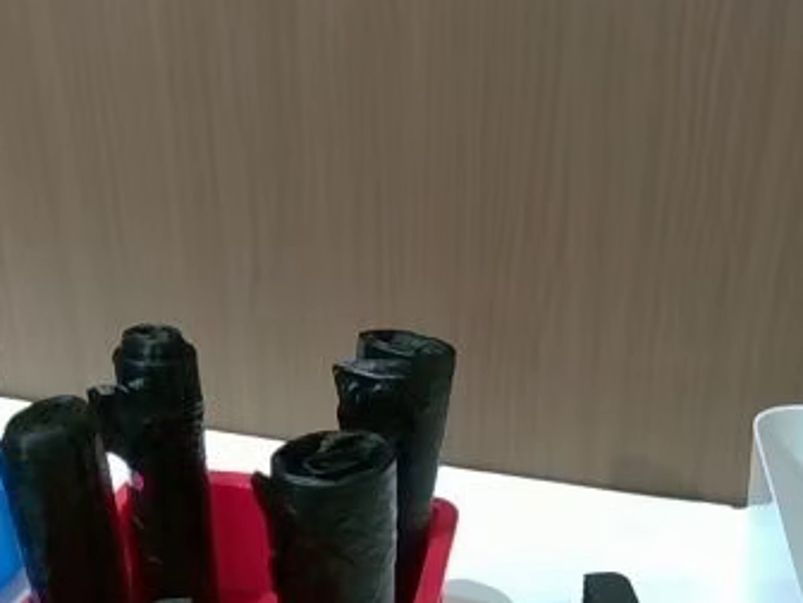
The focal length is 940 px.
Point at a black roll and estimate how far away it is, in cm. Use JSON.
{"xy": [56, 479], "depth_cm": 35.9}
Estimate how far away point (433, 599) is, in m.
0.413
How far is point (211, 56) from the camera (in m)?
0.611
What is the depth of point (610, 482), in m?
0.632
